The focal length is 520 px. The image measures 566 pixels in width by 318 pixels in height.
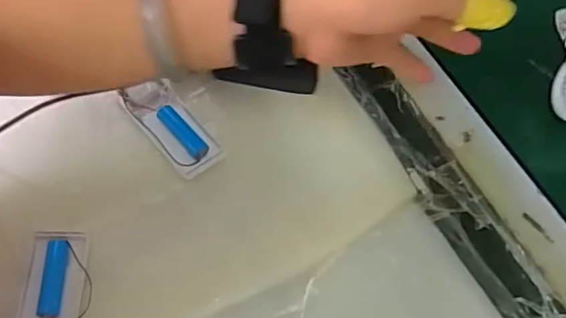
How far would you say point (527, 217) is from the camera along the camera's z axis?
15.54 inches

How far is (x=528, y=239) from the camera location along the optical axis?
0.386 metres

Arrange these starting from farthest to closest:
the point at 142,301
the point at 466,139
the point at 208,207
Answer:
1. the point at 466,139
2. the point at 208,207
3. the point at 142,301

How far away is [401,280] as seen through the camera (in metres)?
0.359

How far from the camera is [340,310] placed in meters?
0.350

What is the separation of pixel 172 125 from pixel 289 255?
0.429 feet

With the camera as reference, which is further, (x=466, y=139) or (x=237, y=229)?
(x=466, y=139)

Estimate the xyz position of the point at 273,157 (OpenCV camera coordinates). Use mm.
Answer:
(-8, -1, 393)

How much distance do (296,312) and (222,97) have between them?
18.1 centimetres

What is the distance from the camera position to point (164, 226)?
0.366 metres

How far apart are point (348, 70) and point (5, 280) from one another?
307 mm

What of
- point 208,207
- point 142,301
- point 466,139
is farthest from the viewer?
point 466,139

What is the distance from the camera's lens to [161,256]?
14.04 inches

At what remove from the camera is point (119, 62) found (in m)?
0.308

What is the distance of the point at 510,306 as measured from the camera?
0.360m

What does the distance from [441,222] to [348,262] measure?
0.250ft

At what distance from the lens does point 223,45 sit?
299mm

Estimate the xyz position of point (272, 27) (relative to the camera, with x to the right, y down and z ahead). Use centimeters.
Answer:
(-0.6, -7.2, 28.8)

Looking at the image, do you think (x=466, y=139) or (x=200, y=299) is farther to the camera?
(x=466, y=139)

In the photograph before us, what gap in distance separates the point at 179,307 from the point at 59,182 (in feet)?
0.428

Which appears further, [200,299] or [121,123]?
[121,123]

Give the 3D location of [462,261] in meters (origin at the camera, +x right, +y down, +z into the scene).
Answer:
(0.127, 0.073, 0.376)

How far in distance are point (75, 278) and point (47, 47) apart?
5.96 inches
